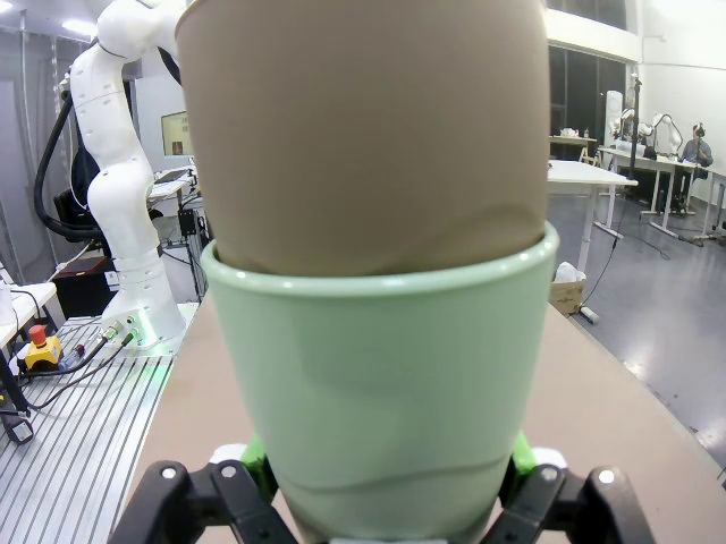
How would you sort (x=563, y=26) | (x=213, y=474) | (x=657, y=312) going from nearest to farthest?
(x=213, y=474), (x=657, y=312), (x=563, y=26)

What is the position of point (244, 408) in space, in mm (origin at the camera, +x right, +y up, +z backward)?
(-141, -148, -456)

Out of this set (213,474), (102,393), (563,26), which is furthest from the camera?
(563,26)

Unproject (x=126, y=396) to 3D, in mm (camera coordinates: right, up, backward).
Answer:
(-457, -215, -675)

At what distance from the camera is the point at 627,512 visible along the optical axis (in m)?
0.069

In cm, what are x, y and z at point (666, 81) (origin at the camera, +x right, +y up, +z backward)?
(463.7, 311.6, -439.0)

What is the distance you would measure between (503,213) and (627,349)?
7.809ft

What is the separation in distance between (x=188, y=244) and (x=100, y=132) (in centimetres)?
183.4

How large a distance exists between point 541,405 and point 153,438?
45.3 centimetres

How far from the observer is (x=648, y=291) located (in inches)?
98.39

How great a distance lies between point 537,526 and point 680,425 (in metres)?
0.454

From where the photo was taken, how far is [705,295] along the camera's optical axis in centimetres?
238.0

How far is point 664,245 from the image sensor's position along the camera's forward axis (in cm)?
335.7

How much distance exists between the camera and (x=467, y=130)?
0.059 m

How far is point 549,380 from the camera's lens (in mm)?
468

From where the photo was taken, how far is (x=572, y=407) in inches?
16.48

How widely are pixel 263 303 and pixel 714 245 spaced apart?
17.060 feet

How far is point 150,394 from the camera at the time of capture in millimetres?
680

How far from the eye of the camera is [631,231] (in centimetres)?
373.5

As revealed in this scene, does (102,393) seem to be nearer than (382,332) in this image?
No

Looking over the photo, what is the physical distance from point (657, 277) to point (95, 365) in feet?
11.732

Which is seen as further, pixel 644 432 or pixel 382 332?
pixel 644 432

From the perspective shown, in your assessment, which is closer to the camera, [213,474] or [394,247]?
[394,247]
